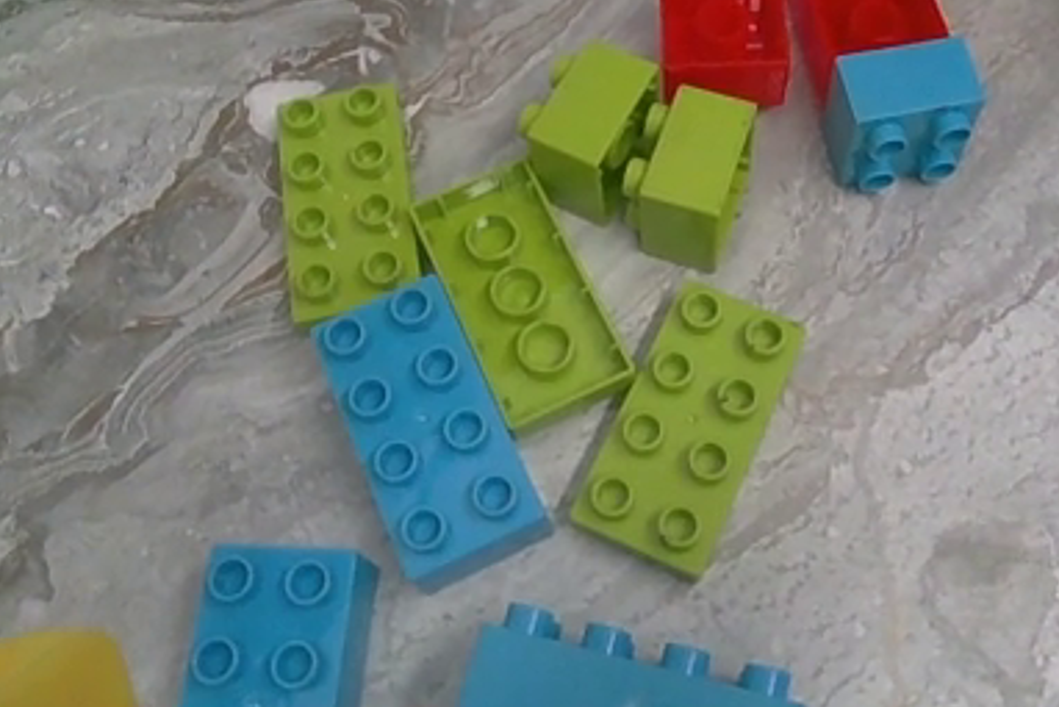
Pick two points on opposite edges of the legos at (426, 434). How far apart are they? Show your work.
Physical span ≈ 3.1 cm
Edge pixels: (362, 465), (495, 402)
Span in the image = √((495 − 362)² + (465 − 402)²) = 147 px
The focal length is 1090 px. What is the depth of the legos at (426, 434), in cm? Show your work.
Depth = focal length × physical span / span in the image = 1090 × 3.1 / 147 = 23.0 cm
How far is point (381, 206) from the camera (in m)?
0.271
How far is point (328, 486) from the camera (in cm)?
25.2
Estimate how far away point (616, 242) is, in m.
0.276
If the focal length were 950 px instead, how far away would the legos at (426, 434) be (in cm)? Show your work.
Depth = focal length × physical span / span in the image = 950 × 3.1 / 147 = 20.0 cm
